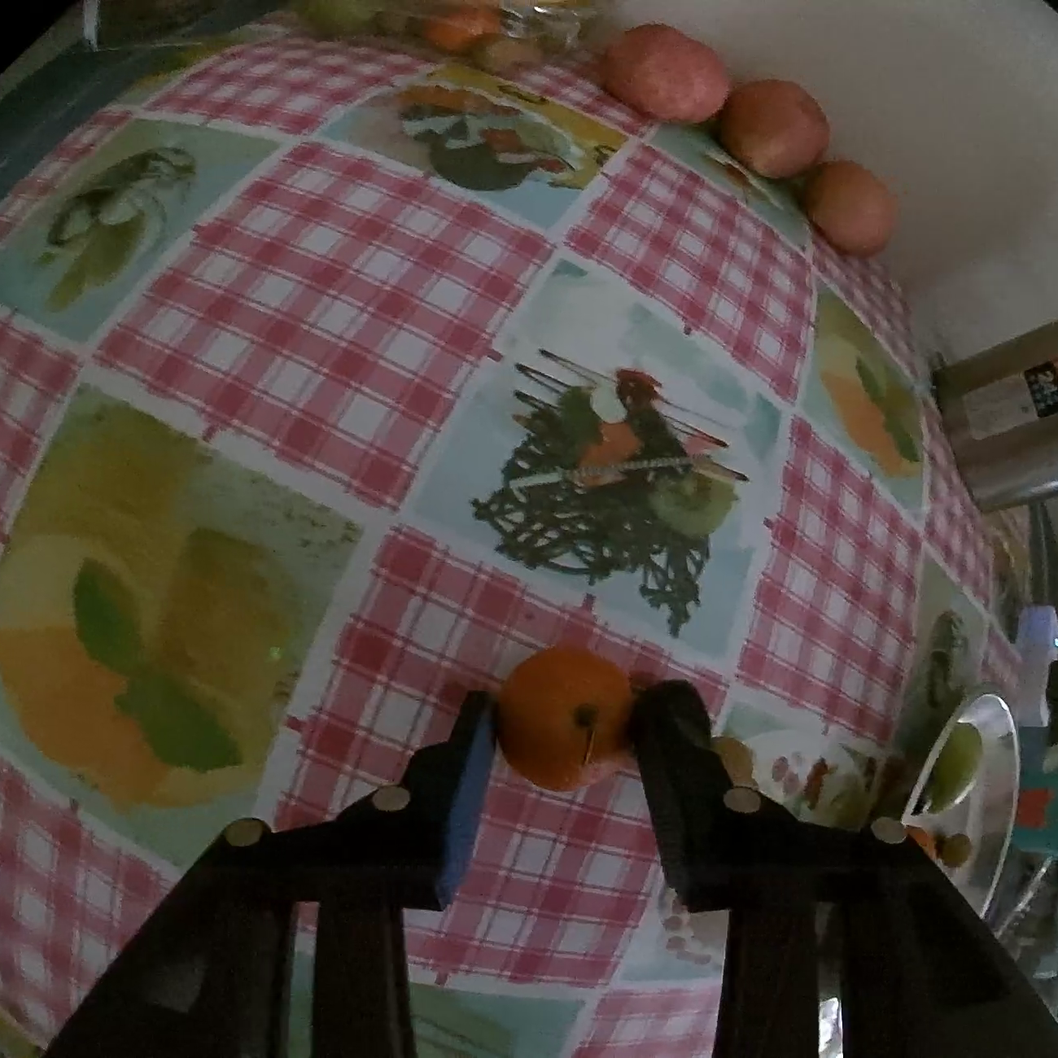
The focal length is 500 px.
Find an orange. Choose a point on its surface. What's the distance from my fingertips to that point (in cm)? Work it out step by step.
Where the fingertips would meet: at (558, 702), depth ≈ 13.1 cm
Orange: at (564, 721), depth ≈ 11.3 cm
Forward = object depth - fingertip depth = 11.3 - 13.1 = -1.8 cm
Right of the fingertips ≈ 0.1 cm
Down from the fingertips ≈ 0.0 cm
Distance = √(forward² + right² + down²) = √((-1.8)² + 0.1² + 0.0²) = 1.8 cm
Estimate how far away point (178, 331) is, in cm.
10.8
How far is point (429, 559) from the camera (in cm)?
13.3
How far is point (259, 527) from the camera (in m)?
0.12
